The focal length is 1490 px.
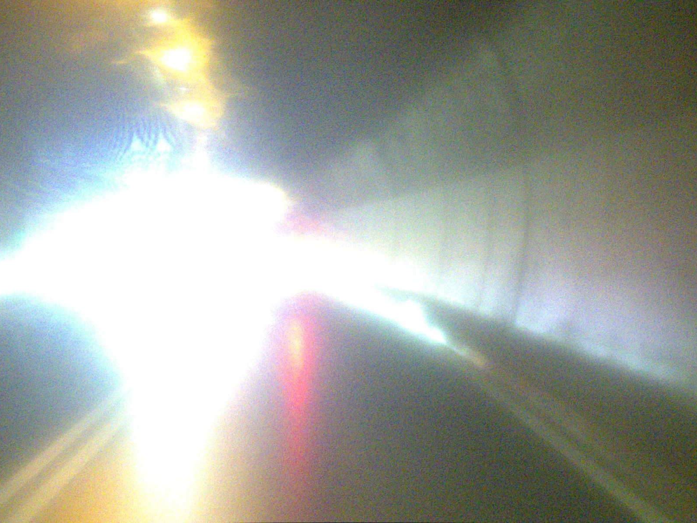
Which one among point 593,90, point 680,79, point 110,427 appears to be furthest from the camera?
point 593,90

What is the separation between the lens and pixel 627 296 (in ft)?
54.6

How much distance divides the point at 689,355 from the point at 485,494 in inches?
196

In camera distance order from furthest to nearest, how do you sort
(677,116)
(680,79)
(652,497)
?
1. (677,116)
2. (680,79)
3. (652,497)

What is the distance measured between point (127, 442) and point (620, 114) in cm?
816

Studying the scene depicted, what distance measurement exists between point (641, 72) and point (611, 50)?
1.00 metres

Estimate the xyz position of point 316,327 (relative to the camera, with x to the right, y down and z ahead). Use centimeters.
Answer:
(-65, 132, 3040)

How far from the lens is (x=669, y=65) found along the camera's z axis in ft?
48.0

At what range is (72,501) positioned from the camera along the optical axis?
8.64 metres

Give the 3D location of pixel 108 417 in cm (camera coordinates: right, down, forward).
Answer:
(-198, 128, 1234)

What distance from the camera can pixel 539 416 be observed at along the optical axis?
42.1 ft

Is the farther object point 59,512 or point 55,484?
point 55,484

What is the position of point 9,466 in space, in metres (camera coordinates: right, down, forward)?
(-2.12, 1.28, 9.36)

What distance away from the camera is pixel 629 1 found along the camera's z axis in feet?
48.9

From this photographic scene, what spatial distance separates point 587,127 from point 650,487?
10.8 meters

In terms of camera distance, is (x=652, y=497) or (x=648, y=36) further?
(x=648, y=36)

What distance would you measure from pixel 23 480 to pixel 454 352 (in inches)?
424

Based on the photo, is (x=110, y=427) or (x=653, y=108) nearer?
(x=110, y=427)

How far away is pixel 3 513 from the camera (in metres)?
8.28

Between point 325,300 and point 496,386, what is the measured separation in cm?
1492

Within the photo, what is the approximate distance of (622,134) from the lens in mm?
17056

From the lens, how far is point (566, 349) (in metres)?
18.3

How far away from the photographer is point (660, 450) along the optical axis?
9.90m
